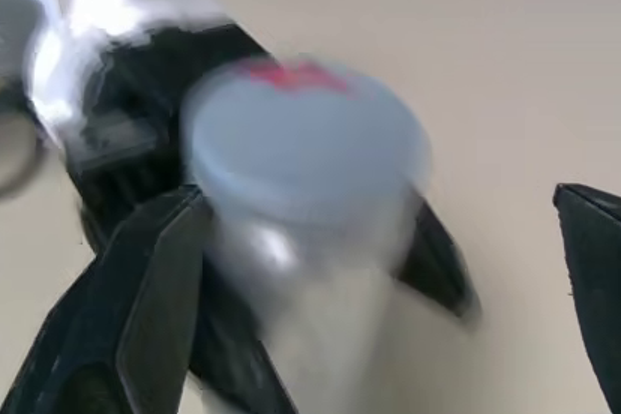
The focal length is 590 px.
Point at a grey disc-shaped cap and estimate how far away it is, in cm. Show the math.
Position in the image: (302, 141)
Endpoints: (185, 142), (425, 142)
Apparent size = 425 - 185 = 240 px
Actual size ≈ 5.2 cm
Depth = focal length * actual size / apparent size = 590 * 5.2 / 240 = 12.8 cm
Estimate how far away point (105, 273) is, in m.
0.087
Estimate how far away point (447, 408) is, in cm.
25.8
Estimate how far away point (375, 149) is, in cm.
12.6
